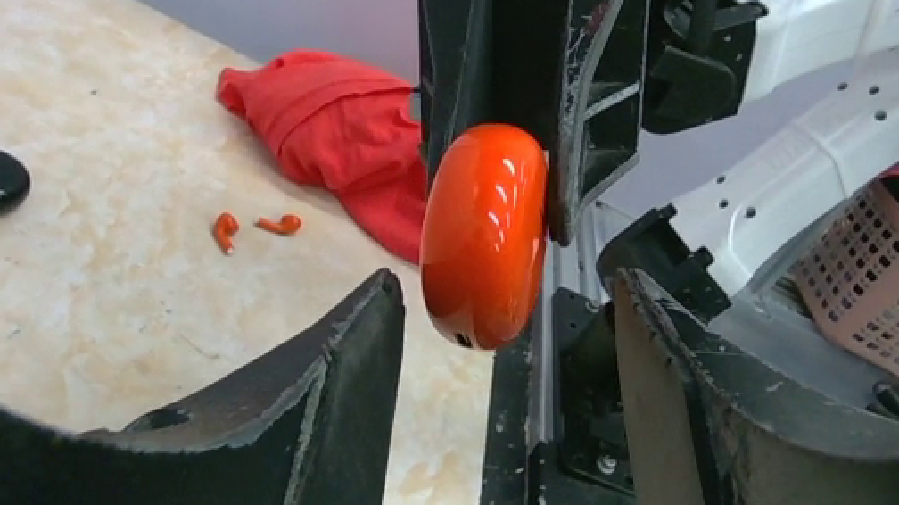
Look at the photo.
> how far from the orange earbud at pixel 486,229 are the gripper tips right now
2 cm.
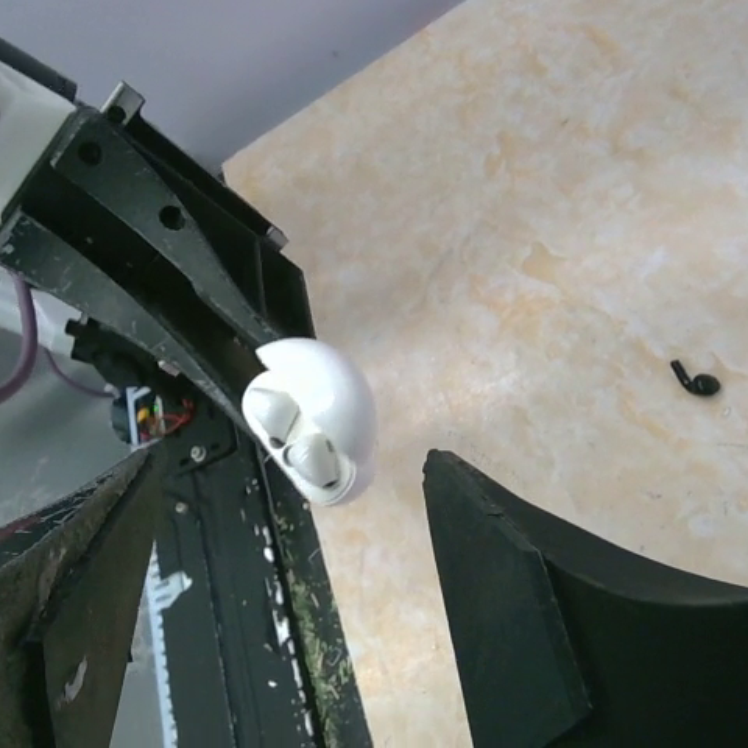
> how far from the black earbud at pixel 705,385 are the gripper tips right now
34 cm.
